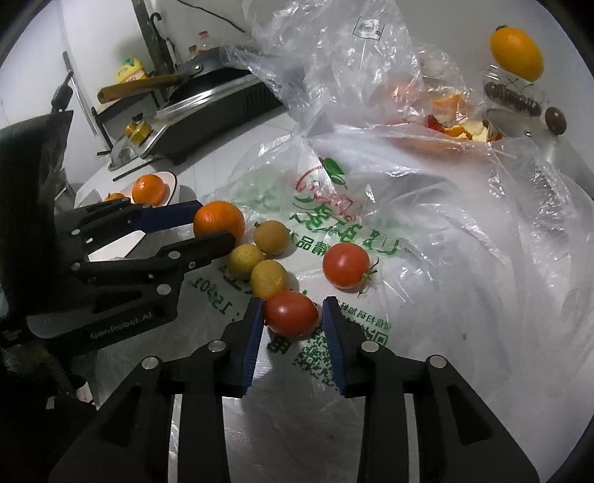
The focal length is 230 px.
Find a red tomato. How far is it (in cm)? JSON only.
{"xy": [289, 312], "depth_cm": 11.1}
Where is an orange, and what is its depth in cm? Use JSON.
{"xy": [215, 217], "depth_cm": 15.8}
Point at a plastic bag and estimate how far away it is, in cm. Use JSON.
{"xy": [481, 240], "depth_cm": 8.0}
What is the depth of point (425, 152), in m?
0.10
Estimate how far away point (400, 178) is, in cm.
11.9
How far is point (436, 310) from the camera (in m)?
0.11
